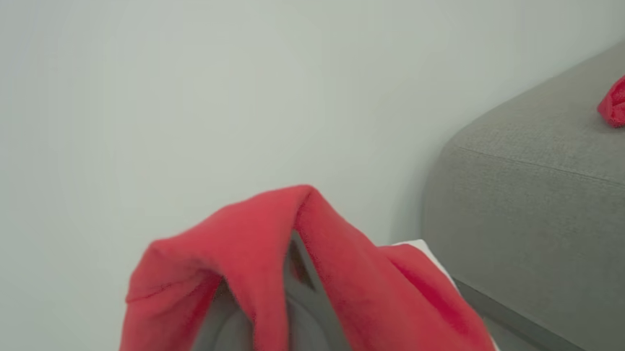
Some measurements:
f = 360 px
Estimate the camera's range to the spot at x=548, y=126.

458 millimeters

Estimate the camera's range to the spot at x=98, y=95.

337 millimeters

Estimate the camera's range to the spot at x=589, y=122.

432 millimeters

Estimate the camera's range to the spot at x=40, y=190.

333 millimeters

Estimate the camera's range to the spot at x=14, y=211.

325 millimeters

Estimate the camera's range to the spot at x=93, y=185.

359 millimeters

